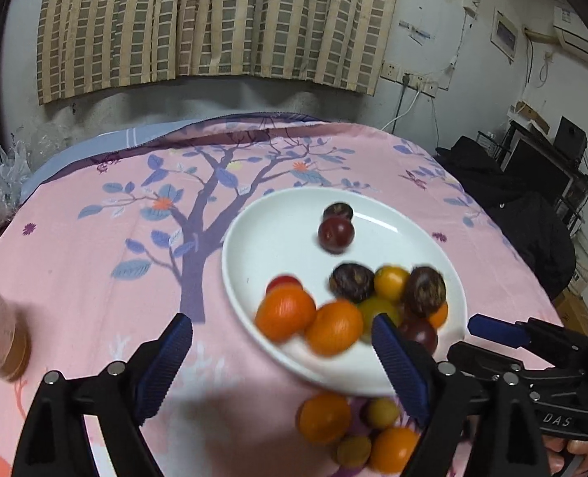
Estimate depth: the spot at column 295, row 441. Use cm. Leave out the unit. 13.4
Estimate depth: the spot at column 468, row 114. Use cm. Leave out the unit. 103.9
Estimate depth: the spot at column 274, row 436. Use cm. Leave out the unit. 13.5
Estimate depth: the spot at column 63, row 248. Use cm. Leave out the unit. 20.5
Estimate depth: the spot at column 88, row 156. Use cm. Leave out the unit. 32.3
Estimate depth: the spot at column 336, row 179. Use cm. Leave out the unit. 41.5
